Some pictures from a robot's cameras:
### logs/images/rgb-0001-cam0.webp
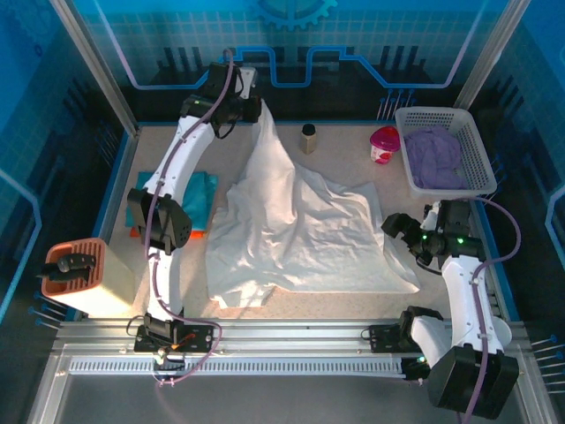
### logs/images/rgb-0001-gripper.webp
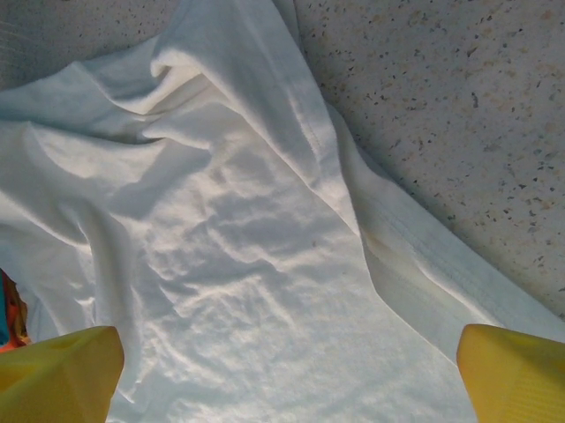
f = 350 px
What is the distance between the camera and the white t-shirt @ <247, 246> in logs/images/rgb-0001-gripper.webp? 25.7 cm.
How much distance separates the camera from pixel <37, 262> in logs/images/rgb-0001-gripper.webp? 45.8 cm.
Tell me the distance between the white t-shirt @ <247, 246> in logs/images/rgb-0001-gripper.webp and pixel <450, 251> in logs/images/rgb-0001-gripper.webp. 13.7 cm.
